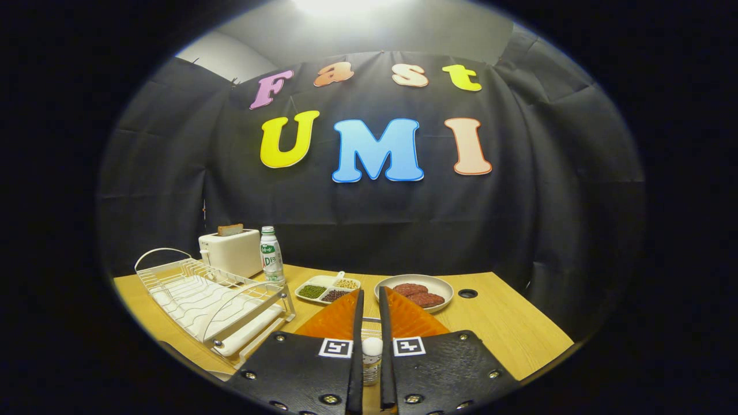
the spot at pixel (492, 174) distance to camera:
25 inches
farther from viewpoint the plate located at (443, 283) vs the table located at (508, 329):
the plate
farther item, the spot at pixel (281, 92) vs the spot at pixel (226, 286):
the spot at pixel (281, 92)
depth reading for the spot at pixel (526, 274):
23 inches
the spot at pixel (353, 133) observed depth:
27 inches
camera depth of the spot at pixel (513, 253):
24 inches
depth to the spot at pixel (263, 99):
28 inches
